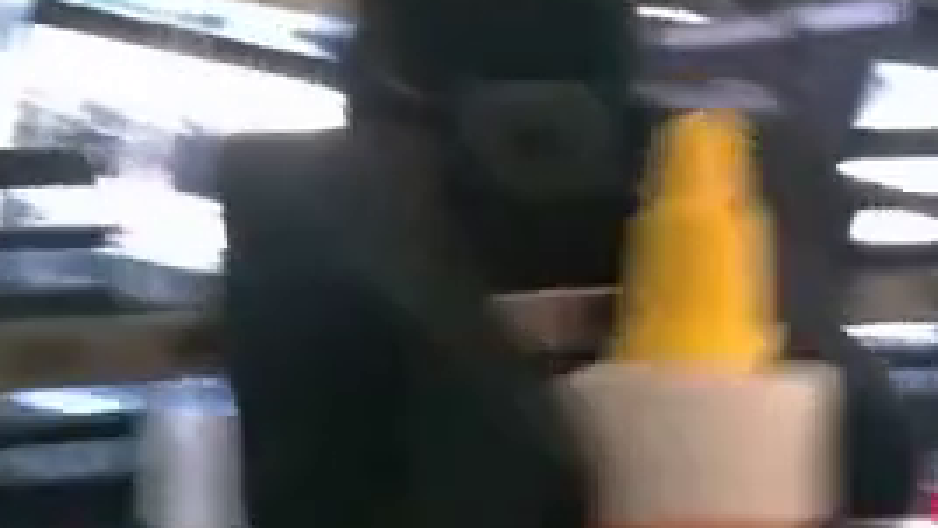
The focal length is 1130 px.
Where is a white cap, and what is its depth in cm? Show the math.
Pixel: (708, 438)
Edges: (589, 444), (834, 444)
Apparent span = 834 − 589 = 245 px
Actual span ≈ 2.3 cm
Distance = focal length × actual span / apparent span = 1130 × 2.3 / 245 = 10.6 cm
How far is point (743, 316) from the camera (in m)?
0.111
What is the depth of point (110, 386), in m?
0.160
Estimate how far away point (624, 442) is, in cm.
10.3
